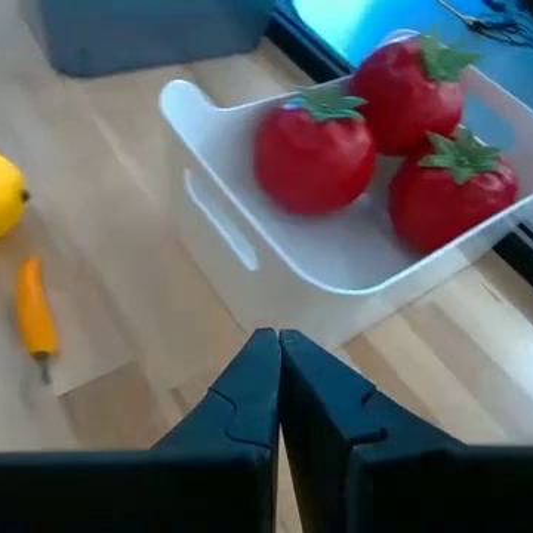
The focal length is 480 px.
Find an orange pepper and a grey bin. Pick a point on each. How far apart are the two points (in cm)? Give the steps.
Orange pepper: pixel (34, 320), depth ≈ 21.9 cm
Grey bin: pixel (104, 36), depth ≈ 32.5 cm
Offset across the image ≈ 18.2 cm
Depth offset = 32.5 − 21.9 = 10.6 cm
Distance = √(offset across the image² + depth offset²) = √(18.2² + 10.6²) = 21.1 cm
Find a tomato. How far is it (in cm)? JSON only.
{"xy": [453, 185], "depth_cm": 24.4}
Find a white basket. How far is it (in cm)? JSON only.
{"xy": [255, 243], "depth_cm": 18.7}
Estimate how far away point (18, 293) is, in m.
0.23
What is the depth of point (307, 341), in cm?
9.8
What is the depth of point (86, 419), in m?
0.21
